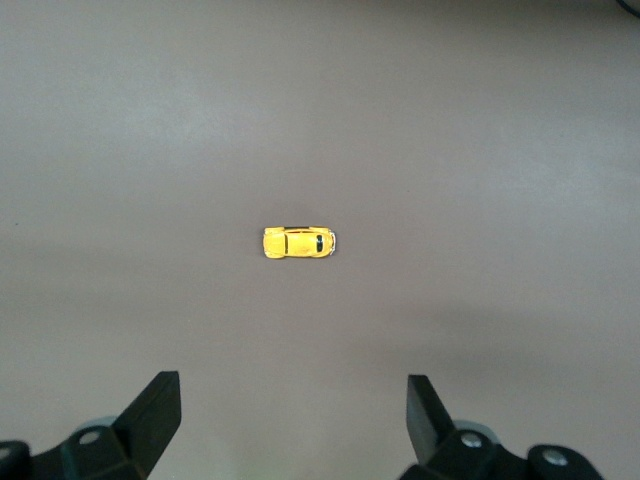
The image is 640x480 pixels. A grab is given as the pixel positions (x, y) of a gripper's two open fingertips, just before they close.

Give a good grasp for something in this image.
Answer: [[300, 221], [300, 260]]

